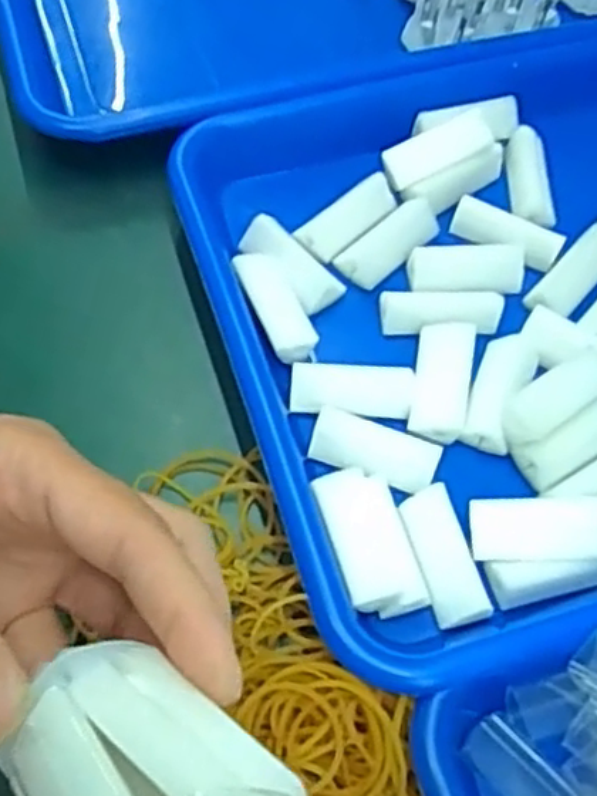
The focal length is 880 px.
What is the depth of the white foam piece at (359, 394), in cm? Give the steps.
Endpoints: (289, 387), (414, 394)
Actual size ≈ 4.7 cm
Size in the image = √((414 − 289)² + (394 − 387)²) = 125 px
Distance from the camera = focal length × actual size ÷ size in the image = 880 × 4.7 ÷ 125 = 33.1 cm
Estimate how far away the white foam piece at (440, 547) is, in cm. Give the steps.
Endpoints: (420, 490), (468, 624)
Actual size ≈ 4.8 cm
Size in the image = √((468 − 420)² + (624 − 490)²) = 142 px
Distance from the camera = focal length × actual size ÷ size in the image = 880 × 4.8 ÷ 142 = 29.7 cm
